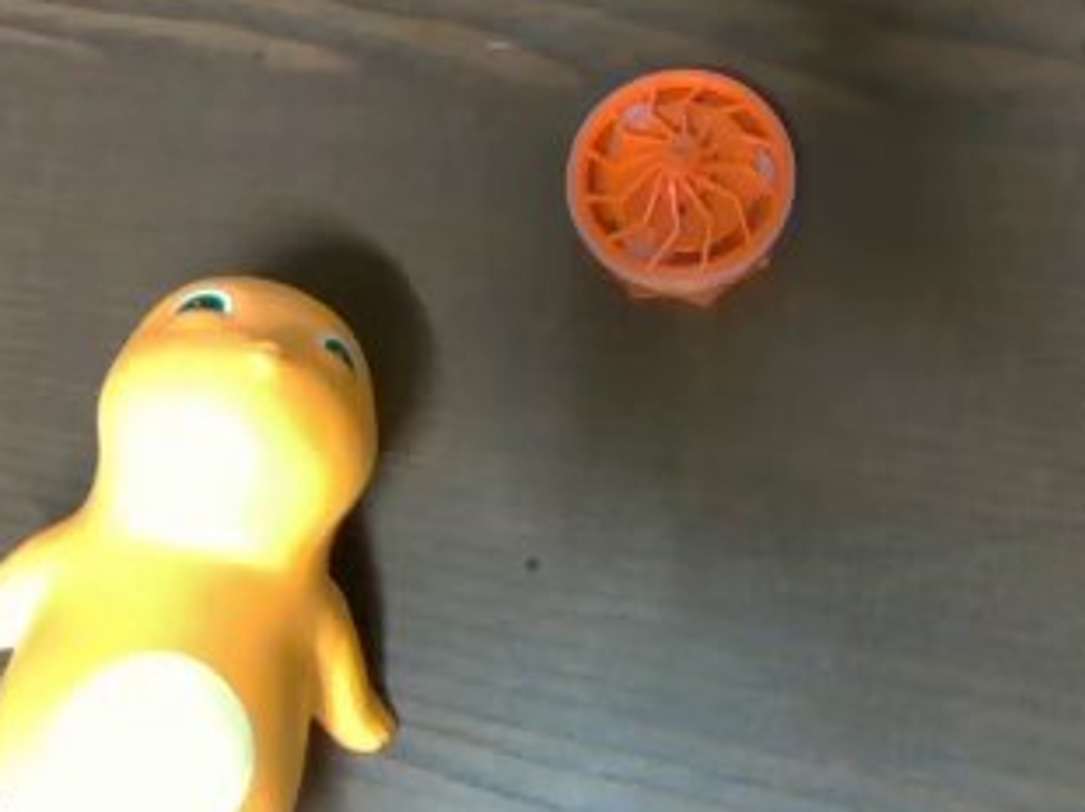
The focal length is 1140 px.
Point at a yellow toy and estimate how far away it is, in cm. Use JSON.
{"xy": [166, 610], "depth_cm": 22.7}
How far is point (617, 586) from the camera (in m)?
0.272
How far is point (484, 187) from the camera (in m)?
0.289
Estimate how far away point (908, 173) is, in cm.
27.3
